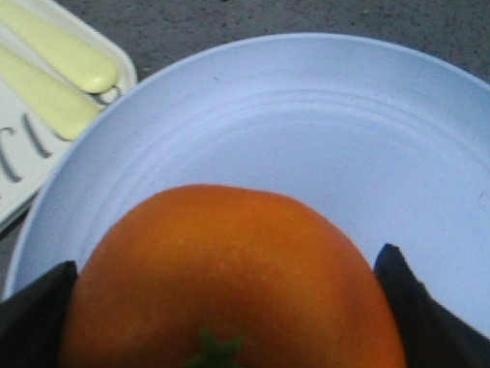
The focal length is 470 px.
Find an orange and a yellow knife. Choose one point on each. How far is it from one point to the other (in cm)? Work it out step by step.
Orange: at (236, 282), depth ≈ 8.1 cm
Yellow knife: at (60, 106), depth ≈ 23.0 cm
Gap in the image plane ≈ 10.4 cm
Depth gap = 23.0 - 8.1 = 14.9 cm
Total distance = sqrt(gap in the image plane^2 + depth gap^2) = sqrt(10.4^2 + 14.9^2) = 18.2 cm
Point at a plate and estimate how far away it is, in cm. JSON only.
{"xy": [395, 142], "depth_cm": 22.2}
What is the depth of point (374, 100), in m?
0.23
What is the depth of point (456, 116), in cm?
21.4
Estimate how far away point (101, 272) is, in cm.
9.0
